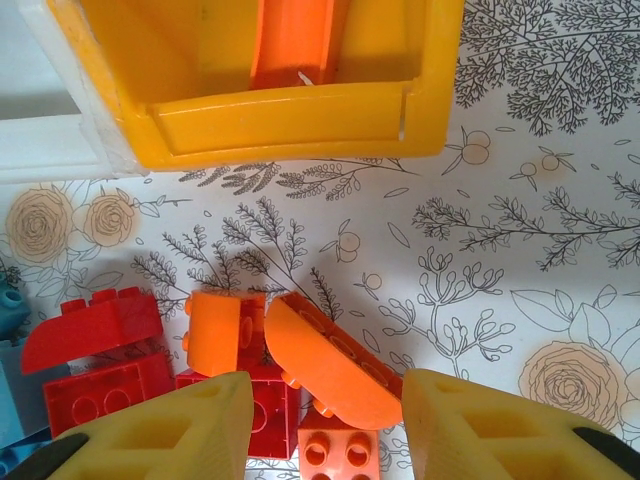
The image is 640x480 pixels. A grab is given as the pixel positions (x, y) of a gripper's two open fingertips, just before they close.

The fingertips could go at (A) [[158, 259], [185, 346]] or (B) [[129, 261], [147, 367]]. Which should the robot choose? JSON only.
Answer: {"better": "B", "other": "slips"}

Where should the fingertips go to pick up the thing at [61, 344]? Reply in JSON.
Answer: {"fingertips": [[94, 268], [127, 377]]}

